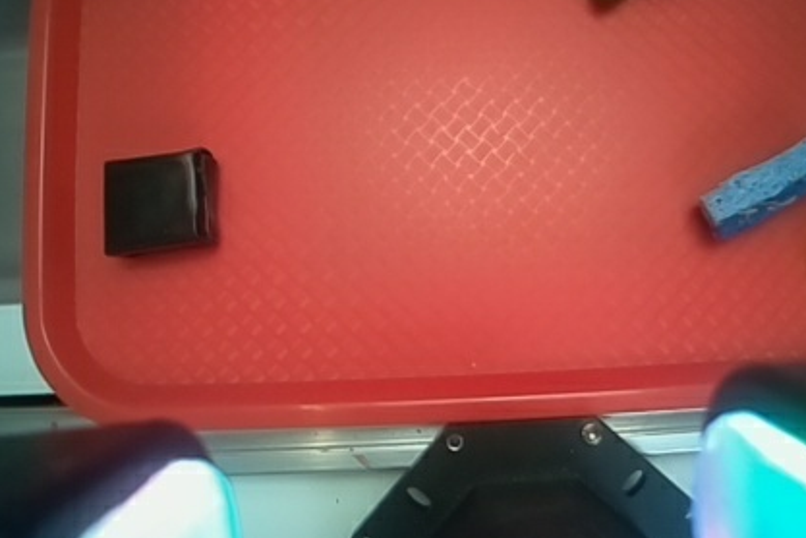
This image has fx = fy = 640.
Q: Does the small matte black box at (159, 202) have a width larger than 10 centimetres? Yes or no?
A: No
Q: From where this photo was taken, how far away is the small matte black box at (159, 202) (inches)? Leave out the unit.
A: 10.7
